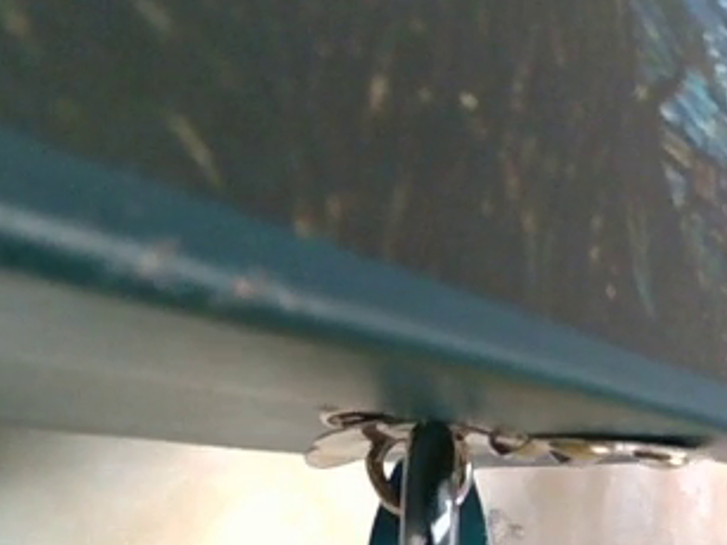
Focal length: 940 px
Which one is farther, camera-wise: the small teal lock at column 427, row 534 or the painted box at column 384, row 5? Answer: The small teal lock.
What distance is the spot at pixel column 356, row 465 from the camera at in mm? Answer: 161mm.
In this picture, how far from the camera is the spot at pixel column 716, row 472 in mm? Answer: 304mm.
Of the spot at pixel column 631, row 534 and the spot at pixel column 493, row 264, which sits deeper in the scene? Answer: The spot at pixel column 631, row 534.
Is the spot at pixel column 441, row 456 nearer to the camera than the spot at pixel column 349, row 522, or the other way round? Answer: The spot at pixel column 441, row 456.
